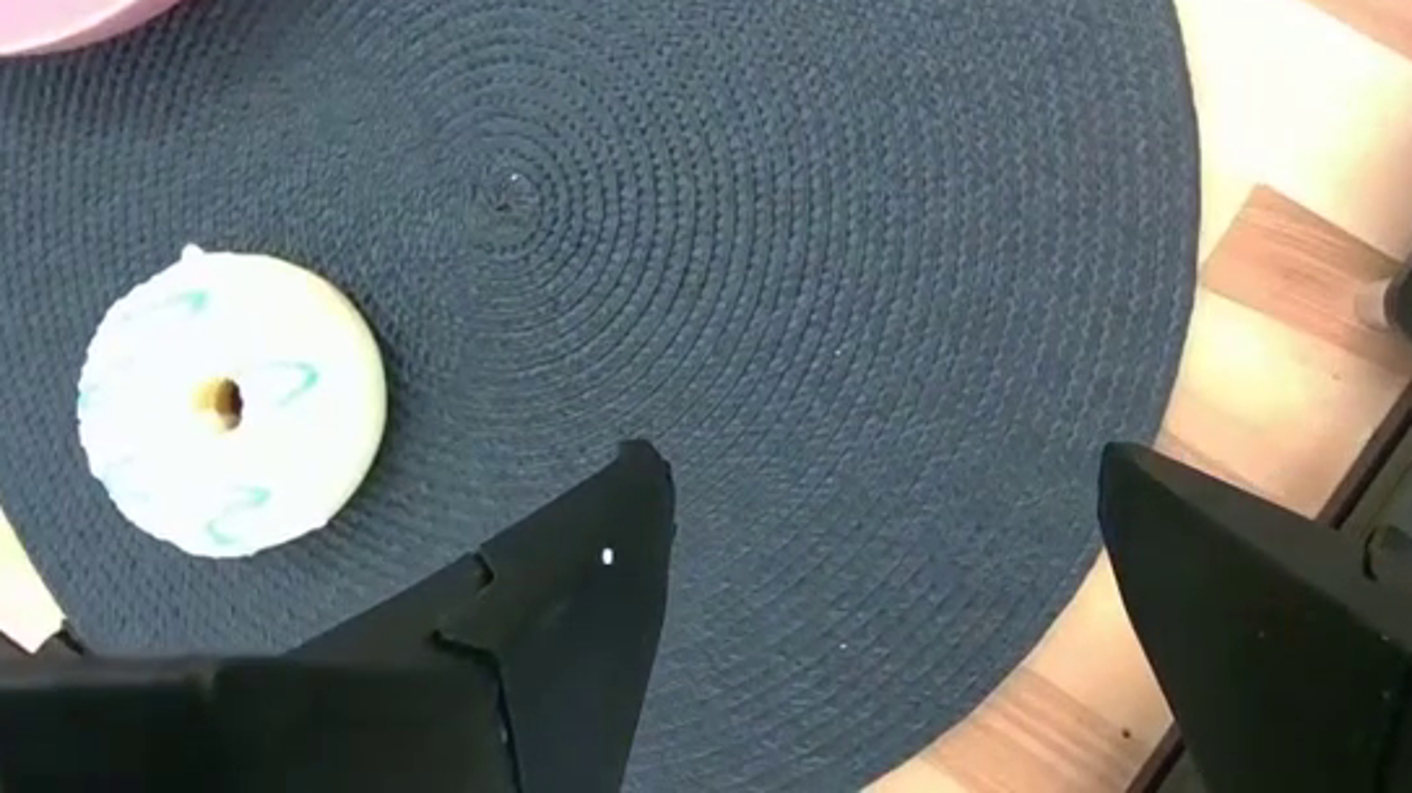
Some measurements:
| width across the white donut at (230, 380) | 8.2 centimeters |
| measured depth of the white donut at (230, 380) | 23.1 centimeters |
